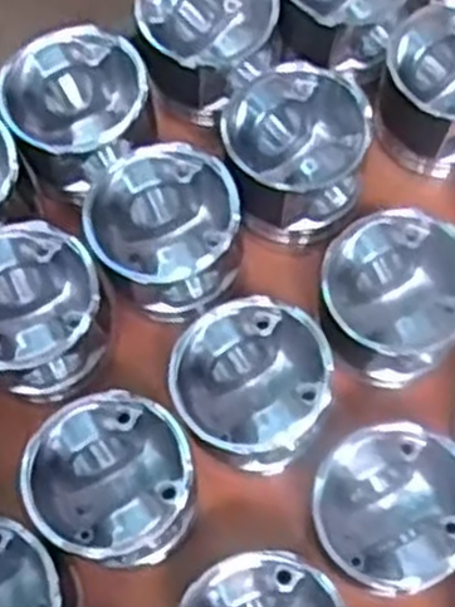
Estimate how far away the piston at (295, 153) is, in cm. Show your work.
Edge pixels: (295, 62), (295, 246)
Actual span ≈ 12.2 cm
Span in the image = 246 − 62 = 184 px
Focal length ≈ 960 px
Distance from the camera = focal length × actual span ÷ span in the image = 960 × 12.2 ÷ 184 = 63.7 cm
